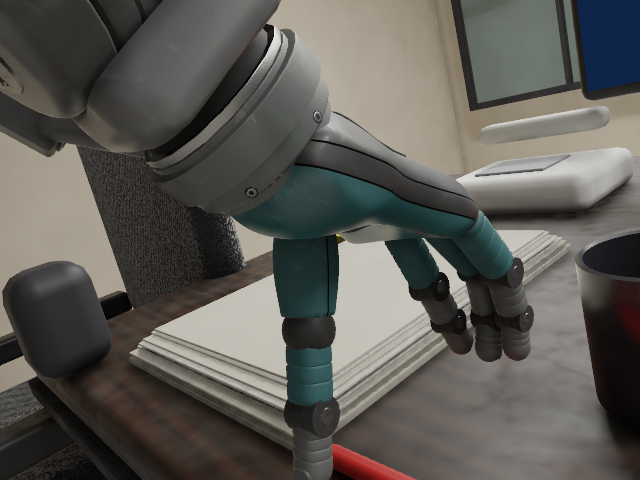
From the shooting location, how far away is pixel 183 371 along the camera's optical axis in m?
0.49

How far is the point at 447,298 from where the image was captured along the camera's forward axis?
0.27m

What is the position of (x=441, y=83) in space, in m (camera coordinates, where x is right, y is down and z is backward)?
(1.058, -1.363, -4.440)

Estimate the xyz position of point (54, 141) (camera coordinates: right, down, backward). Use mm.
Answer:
(-102, -38, -197)

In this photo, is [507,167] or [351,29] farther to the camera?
[351,29]

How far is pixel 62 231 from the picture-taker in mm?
2500

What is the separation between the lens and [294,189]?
15.6 centimetres

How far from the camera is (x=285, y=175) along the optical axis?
0.15 metres

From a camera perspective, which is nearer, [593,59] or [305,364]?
[305,364]

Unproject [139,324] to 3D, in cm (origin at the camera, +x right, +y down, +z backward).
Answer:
(-25.6, 12.0, -72.3)

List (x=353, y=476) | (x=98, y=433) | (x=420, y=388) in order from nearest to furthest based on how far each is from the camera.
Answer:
1. (x=353, y=476)
2. (x=420, y=388)
3. (x=98, y=433)

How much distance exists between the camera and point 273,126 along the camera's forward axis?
14.1cm

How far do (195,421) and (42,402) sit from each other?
0.37 metres

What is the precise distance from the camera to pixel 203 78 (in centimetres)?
13.0

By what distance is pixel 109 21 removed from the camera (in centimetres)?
12.1

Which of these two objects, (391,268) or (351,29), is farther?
(351,29)

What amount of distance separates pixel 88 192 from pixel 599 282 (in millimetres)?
2664

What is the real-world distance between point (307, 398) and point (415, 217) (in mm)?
83

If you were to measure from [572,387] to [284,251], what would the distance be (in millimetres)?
249

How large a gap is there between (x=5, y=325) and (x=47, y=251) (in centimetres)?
38.0

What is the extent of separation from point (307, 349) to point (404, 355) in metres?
0.23

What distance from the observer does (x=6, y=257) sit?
234.8cm

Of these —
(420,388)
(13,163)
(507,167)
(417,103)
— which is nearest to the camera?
(420,388)
